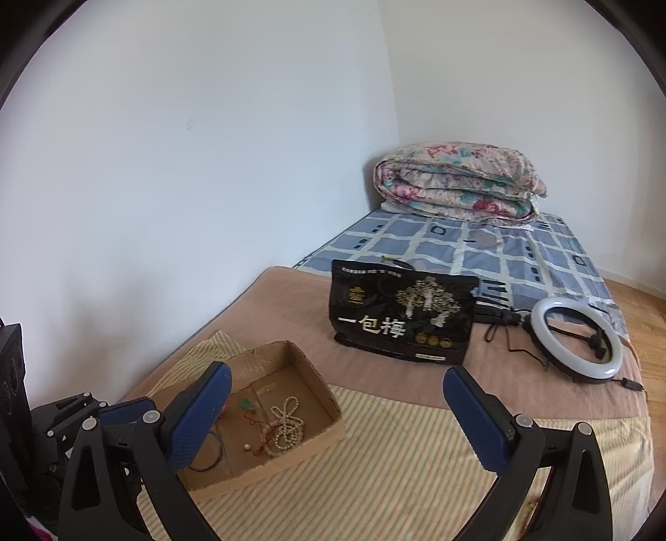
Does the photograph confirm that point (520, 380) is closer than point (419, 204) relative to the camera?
Yes

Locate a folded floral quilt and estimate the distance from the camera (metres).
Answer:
(458, 183), 0.882 metres

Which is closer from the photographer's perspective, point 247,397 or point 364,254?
point 247,397

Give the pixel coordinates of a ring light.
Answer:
(577, 339)

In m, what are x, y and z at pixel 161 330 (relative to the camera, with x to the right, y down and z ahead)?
(-0.365, 0.088, 0.447)

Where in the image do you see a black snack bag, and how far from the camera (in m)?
(402,321), 0.386 m

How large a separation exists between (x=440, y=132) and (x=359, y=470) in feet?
5.043

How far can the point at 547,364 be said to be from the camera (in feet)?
1.046

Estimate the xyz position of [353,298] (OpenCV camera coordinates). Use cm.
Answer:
(3.0, 1.6, 40.9)

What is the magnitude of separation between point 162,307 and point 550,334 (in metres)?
0.746

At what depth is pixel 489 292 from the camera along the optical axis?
1.752ft

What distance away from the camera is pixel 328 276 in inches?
25.04

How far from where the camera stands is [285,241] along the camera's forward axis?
728 mm

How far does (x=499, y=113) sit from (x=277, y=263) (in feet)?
4.501

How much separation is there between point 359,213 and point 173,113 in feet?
2.792

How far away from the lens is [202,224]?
48.8cm

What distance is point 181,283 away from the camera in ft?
1.553

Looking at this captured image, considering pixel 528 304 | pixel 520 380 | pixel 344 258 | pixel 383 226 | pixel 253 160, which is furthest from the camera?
pixel 383 226

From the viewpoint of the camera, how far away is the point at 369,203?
1.144 metres

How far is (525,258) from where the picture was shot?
0.650 m
